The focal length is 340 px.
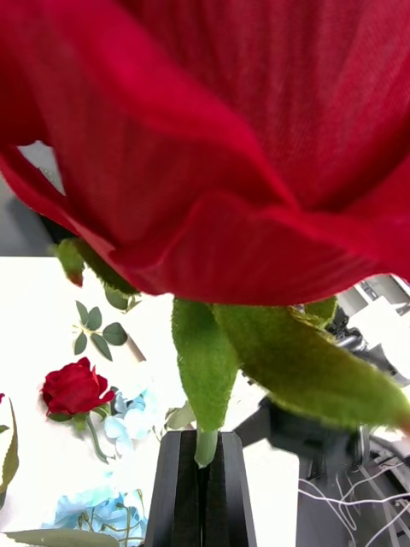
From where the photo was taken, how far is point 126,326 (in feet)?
2.140

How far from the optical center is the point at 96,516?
32.0cm

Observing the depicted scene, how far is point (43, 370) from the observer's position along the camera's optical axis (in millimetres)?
459

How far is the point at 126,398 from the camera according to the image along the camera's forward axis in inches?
21.64

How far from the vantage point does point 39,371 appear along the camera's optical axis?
453mm

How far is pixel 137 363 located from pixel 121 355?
0.038 m

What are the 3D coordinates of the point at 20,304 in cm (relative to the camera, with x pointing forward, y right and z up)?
(50.4, -27.5, -4.7)

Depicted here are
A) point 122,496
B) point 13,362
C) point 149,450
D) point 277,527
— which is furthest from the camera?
point 277,527

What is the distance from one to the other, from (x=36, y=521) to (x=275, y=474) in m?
0.605

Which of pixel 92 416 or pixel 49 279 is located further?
pixel 49 279

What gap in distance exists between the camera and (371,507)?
317.4 centimetres

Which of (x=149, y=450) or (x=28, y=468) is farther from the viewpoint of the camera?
(x=149, y=450)

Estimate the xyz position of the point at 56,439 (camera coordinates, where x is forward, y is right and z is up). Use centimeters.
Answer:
(40.8, -18.0, -20.4)

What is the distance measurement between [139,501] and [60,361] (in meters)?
0.241

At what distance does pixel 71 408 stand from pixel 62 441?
4.2 cm

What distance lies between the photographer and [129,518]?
0.319 m

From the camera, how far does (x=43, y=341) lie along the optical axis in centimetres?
49.2

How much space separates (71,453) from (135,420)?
13.7 cm

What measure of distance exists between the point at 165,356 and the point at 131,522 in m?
0.399

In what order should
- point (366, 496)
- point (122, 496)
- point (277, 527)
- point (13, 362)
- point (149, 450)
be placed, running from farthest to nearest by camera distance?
1. point (366, 496)
2. point (277, 527)
3. point (149, 450)
4. point (13, 362)
5. point (122, 496)

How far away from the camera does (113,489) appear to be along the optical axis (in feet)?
1.062

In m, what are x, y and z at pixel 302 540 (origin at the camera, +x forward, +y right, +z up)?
(2.080, 0.626, -1.678)

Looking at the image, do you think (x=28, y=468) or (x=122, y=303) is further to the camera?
(x=122, y=303)
